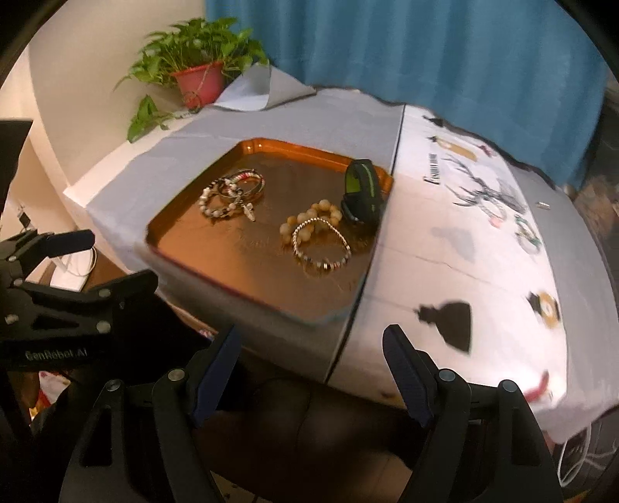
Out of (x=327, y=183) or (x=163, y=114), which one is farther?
(x=163, y=114)

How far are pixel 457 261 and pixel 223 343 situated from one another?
255 millimetres

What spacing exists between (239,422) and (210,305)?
519 mm

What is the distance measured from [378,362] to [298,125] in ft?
1.468

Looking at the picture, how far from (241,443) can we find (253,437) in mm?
43

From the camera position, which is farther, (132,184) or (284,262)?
(132,184)

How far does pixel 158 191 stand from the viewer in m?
0.303

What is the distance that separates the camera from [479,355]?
172mm

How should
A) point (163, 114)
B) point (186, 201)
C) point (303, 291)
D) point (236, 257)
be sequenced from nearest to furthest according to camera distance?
point (303, 291) → point (236, 257) → point (186, 201) → point (163, 114)

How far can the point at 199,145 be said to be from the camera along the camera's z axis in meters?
0.386

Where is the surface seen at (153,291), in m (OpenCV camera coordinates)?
(-0.104, 0.019, 0.131)

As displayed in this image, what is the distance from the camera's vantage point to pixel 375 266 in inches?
9.06

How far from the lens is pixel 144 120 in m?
0.449

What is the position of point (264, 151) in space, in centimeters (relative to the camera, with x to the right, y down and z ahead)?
(-7.8, -18.6, 36.4)

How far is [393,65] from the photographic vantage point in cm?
44.4

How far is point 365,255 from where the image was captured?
237 millimetres

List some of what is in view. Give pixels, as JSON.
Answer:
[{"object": "black-green band", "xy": [361, 192]}]

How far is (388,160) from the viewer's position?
0.359m
